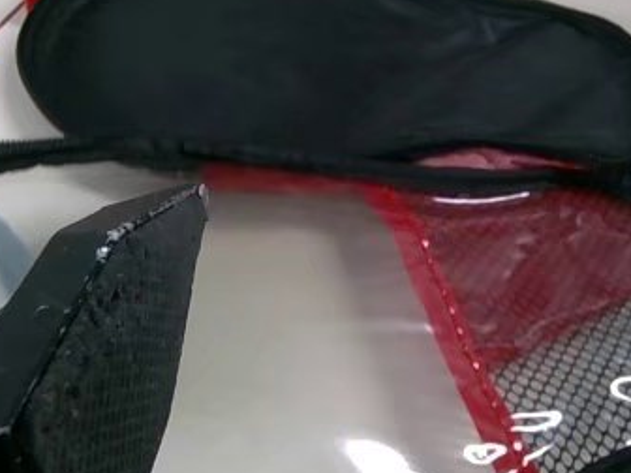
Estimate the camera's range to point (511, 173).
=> The camera is 0.260 m from point (511, 173).
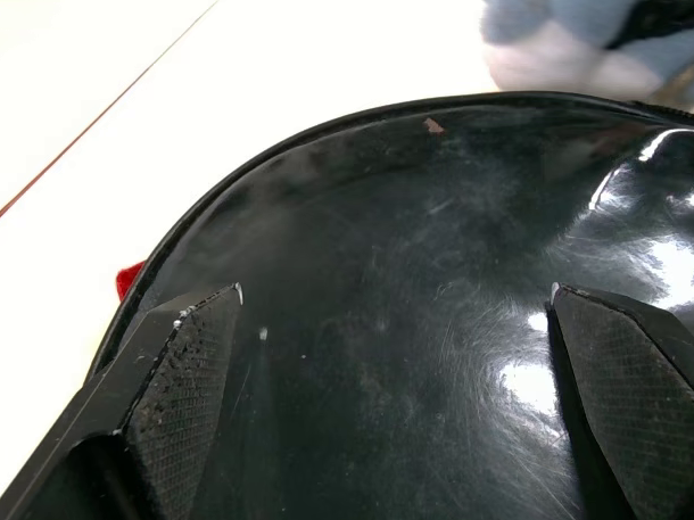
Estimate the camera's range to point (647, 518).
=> The camera is 0.066 m from point (647, 518).
